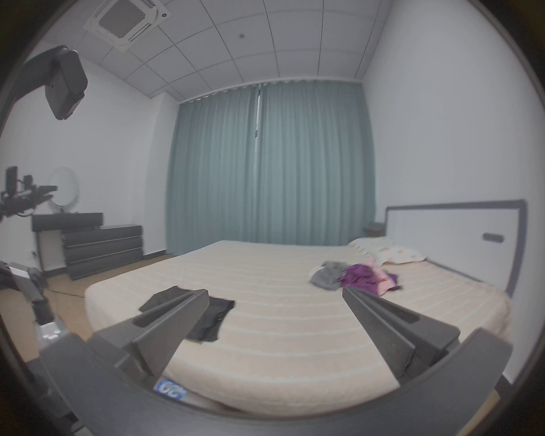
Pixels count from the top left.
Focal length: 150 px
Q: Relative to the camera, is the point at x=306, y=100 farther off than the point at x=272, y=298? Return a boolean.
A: True
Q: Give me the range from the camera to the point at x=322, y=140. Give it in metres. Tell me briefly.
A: The camera depth at the point at x=322, y=140 is 1.81 m.
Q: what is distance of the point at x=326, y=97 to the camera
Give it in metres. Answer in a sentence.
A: In this image, the depth of the point at x=326, y=97 is roughly 1.75 m.
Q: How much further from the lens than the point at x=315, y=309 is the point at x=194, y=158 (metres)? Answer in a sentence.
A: The depth offset of the point at x=194, y=158 relative to the point at x=315, y=309 is 1.64 m.
